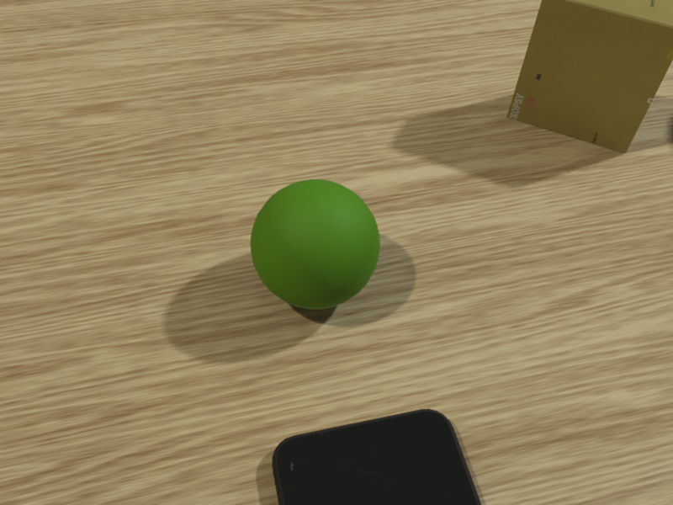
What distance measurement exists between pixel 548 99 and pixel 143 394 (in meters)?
0.266

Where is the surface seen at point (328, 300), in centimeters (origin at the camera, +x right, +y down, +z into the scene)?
(-0.3, 2.0, 28.0)

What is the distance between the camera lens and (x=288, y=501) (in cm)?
24.4

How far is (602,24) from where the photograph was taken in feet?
1.099

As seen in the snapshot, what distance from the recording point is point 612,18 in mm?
331

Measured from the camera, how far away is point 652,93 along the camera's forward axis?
1.147 ft

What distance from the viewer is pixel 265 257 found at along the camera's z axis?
10.82 inches

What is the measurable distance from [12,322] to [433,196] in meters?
0.212

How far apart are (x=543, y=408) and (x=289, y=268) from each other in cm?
12.1

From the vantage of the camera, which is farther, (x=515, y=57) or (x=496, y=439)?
(x=515, y=57)

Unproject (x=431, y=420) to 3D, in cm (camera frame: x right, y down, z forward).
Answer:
(3.8, 6.7, 26.6)

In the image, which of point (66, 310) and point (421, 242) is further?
point (421, 242)

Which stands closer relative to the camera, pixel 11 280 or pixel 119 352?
pixel 119 352

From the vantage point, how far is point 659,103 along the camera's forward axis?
413 millimetres

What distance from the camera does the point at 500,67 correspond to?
16.90 inches

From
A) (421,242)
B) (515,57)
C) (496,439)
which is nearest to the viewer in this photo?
(496,439)

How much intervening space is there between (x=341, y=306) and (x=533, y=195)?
0.127 m

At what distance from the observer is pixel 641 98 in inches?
13.93

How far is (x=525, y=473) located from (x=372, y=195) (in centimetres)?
15.8

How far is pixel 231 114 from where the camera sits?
391 millimetres

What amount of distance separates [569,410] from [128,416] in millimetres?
182

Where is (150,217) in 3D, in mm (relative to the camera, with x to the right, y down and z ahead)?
(-94, -18, 338)

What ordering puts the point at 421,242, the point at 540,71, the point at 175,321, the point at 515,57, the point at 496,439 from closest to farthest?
the point at 496,439, the point at 175,321, the point at 421,242, the point at 540,71, the point at 515,57
